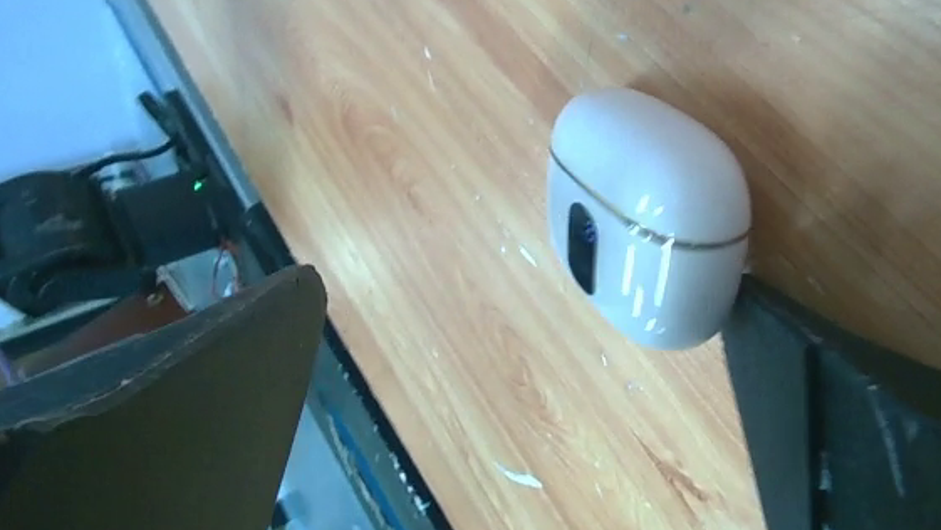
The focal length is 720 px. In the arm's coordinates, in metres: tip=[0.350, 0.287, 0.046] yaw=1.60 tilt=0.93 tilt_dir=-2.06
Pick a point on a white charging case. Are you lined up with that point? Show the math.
White charging case: at (651, 210)
Where the gripper would land, going straight down: (641, 231)
Error right in the picture ~ 0.026 m
Error up in the picture ~ 0.024 m
Picture right, in the arm's axes = (cos(yaw), sin(yaw)) = (cos(1.60), sin(1.60)) = (-0.029, 1.000)
Picture up, in the arm's axes = (-sin(yaw), cos(yaw)) = (-1.000, -0.029)
Move = error right * picture right + error up * picture up = 0.026 * (-0.029, 1.000) + 0.024 * (-1.000, -0.029) = (-0.025, 0.025) m
Target = tip + move = (0.350, 0.287) + (-0.025, 0.025) = (0.325, 0.312) m
Distance to move = sqrt((-0.025)**2 + 0.025**2) = 0.035 m
Lined up (within 0.02 m)? 0.035 >= 0.02, so no
